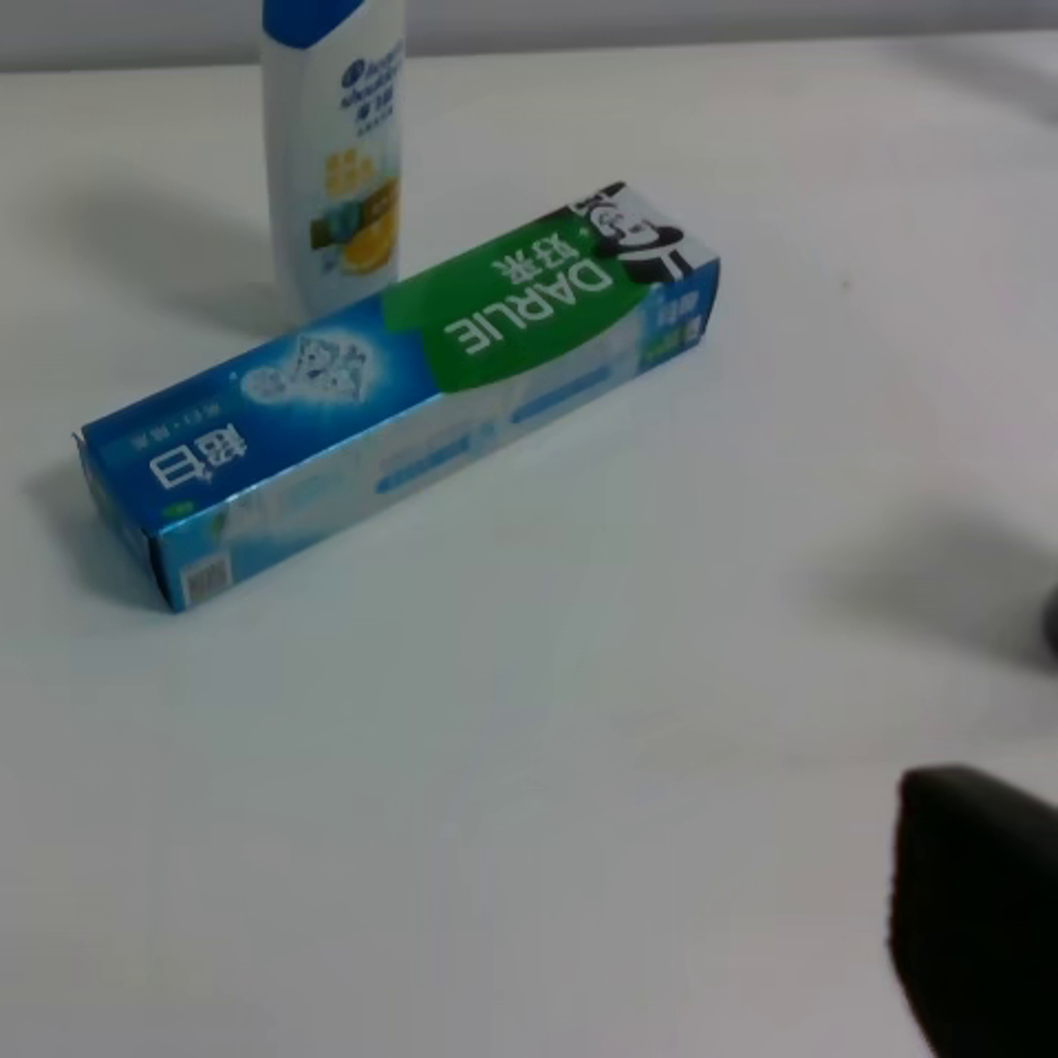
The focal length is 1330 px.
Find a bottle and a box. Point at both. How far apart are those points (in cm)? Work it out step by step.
Bottle: pixel (338, 142), depth: about 44.2 cm
Box: pixel (397, 397), depth: about 44.7 cm
Difference across the image: about 8.6 cm
Depth difference = 44.7 - 44.2 = 0.5 cm
Distance = sqrt(difference across the image^2 + depth difference^2) = sqrt(8.6^2 + 0.5^2) = 8.6 cm
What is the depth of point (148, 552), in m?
0.417
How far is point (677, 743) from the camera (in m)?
0.418
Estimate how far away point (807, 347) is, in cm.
52.7
